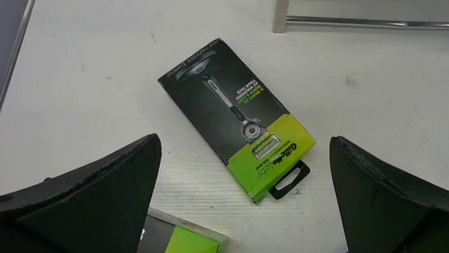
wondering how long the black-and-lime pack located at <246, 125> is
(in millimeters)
199 mm
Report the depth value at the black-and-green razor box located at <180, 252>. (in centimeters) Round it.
28 cm
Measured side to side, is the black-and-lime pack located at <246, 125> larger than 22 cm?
nope
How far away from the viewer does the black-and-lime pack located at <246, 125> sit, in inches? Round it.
14 in
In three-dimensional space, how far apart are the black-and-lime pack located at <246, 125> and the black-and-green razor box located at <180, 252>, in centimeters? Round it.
15 cm
